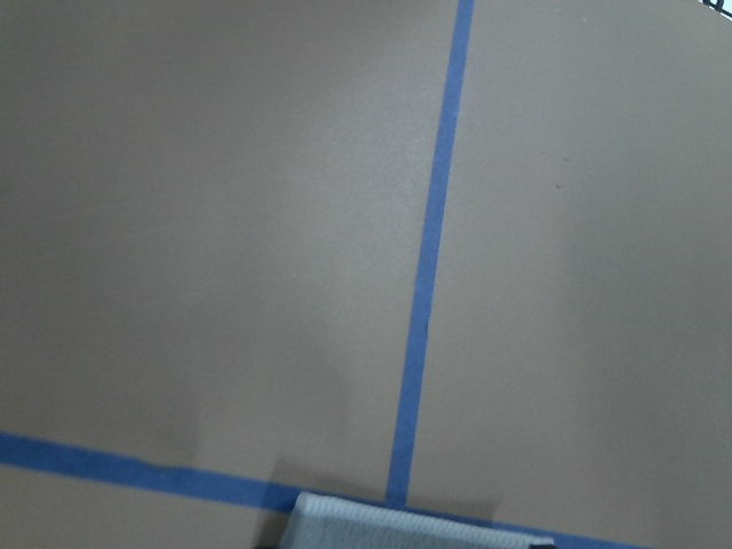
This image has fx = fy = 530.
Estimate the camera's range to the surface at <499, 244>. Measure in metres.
roughly 0.284 m
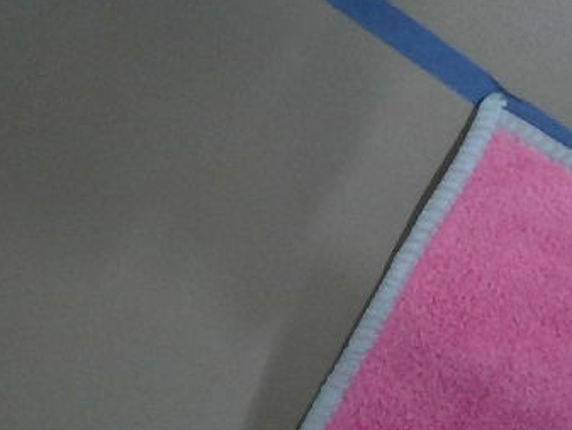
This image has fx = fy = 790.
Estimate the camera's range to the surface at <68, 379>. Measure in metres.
roughly 0.219 m
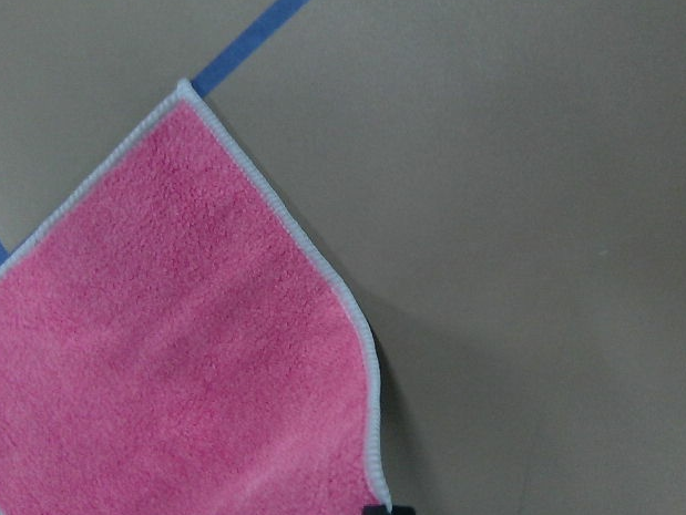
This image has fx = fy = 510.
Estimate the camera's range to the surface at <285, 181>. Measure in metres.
roughly 0.237 m
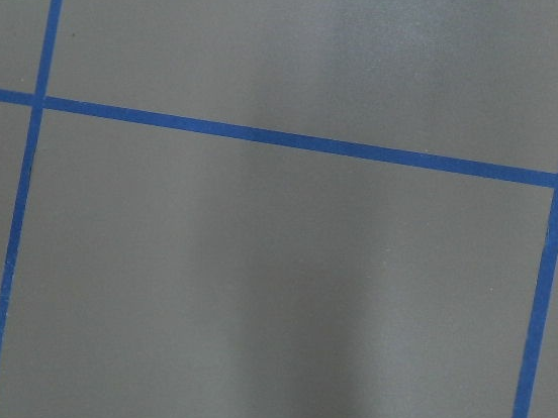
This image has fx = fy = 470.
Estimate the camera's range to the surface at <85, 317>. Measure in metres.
roughly 0.380 m
